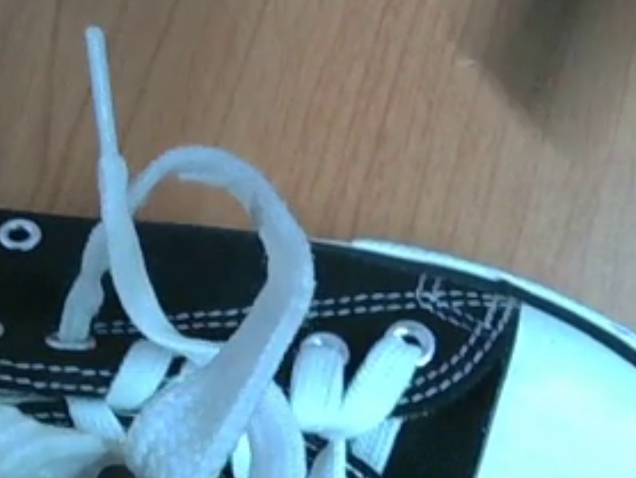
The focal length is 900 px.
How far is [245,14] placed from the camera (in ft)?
0.756

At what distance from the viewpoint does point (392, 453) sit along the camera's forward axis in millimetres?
180

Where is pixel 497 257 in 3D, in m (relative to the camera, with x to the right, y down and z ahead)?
(0.042, 0.004, 0.227)

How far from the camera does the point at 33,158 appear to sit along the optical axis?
0.722 ft

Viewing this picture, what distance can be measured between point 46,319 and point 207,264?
0.118 ft

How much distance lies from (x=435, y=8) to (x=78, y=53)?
93 millimetres

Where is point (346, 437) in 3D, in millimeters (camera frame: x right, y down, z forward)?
(5, 37, 173)

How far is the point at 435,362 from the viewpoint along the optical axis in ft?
0.592

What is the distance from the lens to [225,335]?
177mm

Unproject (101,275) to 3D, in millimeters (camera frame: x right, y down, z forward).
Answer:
(-42, 7, 172)

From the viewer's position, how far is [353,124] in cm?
22.9

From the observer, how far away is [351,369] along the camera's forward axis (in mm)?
179

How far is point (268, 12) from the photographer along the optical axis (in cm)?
23.1

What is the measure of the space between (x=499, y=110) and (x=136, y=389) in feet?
0.403

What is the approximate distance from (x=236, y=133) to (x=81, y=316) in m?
0.079

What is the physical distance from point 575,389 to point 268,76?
0.338 feet

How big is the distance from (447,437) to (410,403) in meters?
0.010

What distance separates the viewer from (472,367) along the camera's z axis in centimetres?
18.1
